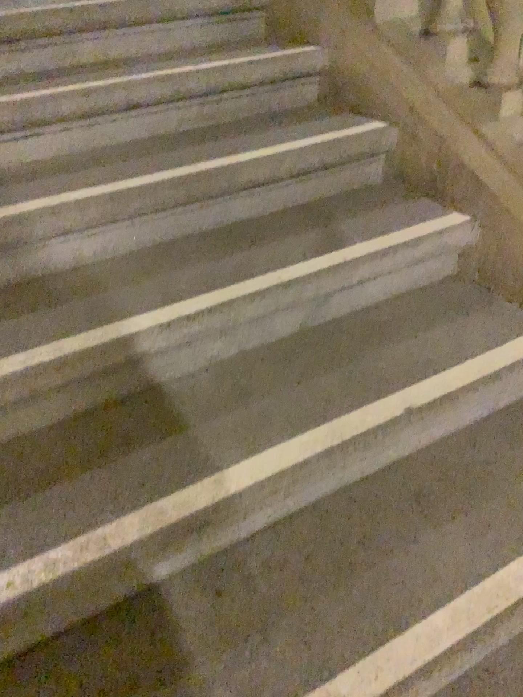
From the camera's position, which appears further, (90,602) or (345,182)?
(345,182)

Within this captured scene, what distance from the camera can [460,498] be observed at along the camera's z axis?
3.62ft

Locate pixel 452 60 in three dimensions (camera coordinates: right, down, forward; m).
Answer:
(0.48, -0.71, 1.46)

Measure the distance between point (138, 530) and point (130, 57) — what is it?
1.38 metres

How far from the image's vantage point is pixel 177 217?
1370 mm

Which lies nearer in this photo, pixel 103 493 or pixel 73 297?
pixel 103 493

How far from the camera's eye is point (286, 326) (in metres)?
1.29

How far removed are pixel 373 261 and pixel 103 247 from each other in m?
0.61

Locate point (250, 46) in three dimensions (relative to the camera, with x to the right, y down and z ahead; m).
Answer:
(-0.03, -0.96, 1.87)

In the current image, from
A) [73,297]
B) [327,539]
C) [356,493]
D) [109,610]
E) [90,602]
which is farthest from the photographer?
[73,297]

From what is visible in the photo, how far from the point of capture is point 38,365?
39.9 inches

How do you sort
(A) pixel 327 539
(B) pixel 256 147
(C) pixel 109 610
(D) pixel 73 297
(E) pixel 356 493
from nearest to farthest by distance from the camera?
(C) pixel 109 610 < (A) pixel 327 539 < (E) pixel 356 493 < (D) pixel 73 297 < (B) pixel 256 147

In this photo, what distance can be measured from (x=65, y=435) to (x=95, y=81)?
0.91 meters

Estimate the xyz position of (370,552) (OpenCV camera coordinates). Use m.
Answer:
(0.19, 0.37, 1.02)

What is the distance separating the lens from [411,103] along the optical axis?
4.74ft

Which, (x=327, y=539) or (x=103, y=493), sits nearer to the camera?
(x=103, y=493)

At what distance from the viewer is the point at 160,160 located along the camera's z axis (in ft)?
4.67

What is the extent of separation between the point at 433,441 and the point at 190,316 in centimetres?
58

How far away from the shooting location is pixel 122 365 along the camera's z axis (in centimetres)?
110

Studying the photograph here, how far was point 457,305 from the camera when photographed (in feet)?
4.50

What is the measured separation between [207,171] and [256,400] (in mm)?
568

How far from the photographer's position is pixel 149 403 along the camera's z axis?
1.15m

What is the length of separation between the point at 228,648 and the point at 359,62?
1.44m
